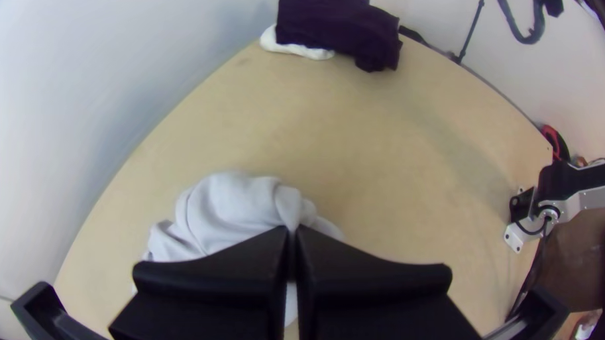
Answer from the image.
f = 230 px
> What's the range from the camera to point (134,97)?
43.2 centimeters
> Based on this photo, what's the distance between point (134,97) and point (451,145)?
68.8 centimeters
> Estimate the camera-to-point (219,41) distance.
53.8 centimeters
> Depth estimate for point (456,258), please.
25.7 centimeters
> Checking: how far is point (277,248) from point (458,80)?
51.8 centimeters
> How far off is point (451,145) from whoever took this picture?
32.8 centimeters
